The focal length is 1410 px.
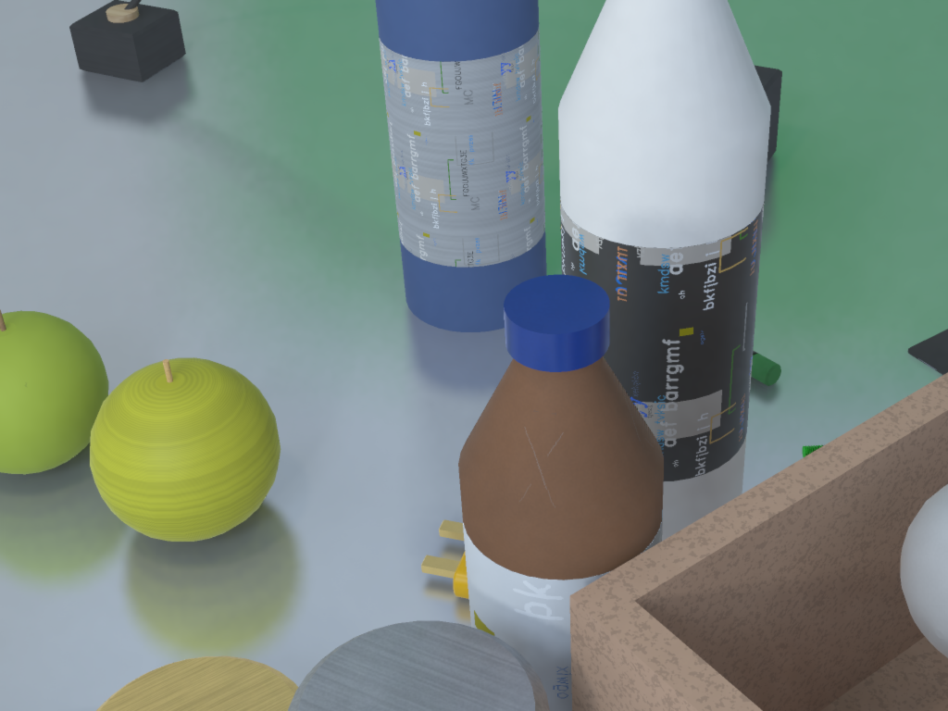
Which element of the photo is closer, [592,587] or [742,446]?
[592,587]

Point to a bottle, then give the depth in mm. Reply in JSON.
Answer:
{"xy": [555, 476], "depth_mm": 404}

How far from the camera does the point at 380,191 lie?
84.8cm

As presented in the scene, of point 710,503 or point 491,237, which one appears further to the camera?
point 491,237

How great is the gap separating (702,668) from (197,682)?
0.201 metres

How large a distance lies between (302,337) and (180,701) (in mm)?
270

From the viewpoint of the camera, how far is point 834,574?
470 mm

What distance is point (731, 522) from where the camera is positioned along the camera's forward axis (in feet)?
1.402

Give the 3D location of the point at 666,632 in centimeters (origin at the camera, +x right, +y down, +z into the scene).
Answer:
(5.4, 7.7, 39.3)

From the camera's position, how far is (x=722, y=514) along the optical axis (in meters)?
0.430

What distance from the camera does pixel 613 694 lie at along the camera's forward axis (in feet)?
1.339

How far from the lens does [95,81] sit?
1.000 meters

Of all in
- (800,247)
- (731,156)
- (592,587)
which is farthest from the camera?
(800,247)

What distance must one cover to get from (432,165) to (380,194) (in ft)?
0.586

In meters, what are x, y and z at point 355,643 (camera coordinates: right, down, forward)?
(-0.035, 0.084, 0.410)

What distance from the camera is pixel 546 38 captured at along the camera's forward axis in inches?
39.97

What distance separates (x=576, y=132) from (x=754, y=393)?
0.224m

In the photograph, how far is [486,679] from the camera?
15.59 inches
